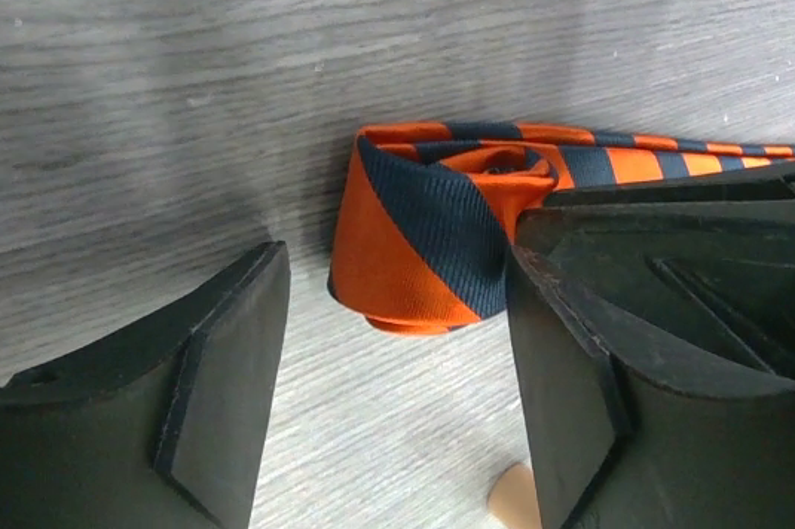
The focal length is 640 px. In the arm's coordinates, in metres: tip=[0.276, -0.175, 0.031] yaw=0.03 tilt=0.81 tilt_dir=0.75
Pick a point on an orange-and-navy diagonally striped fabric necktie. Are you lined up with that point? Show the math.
Orange-and-navy diagonally striped fabric necktie: pixel (445, 180)
Spot straight below the gripper: (390, 254)
Gap right in the picture: about 0.013 m
Gap up in the picture: about 0.017 m
Picture right, in the arm's axes = (cos(yaw), sin(yaw)) = (cos(0.03), sin(0.03)) = (1.000, 0.030)
Picture up, in the arm's axes = (-sin(yaw), cos(yaw)) = (-0.030, 1.000)
Move = gap right * picture right + gap up * picture up = 0.013 * (1.000, 0.030) + 0.017 * (-0.030, 1.000) = (0.012, 0.017) m
Target = tip + move = (0.276, -0.175) + (0.012, 0.017) = (0.288, -0.158) m
Distance to move = sqrt(0.012^2 + 0.017^2) = 0.021 m
Lined up (within 0.02 m)? 0.021 >= 0.02, so no
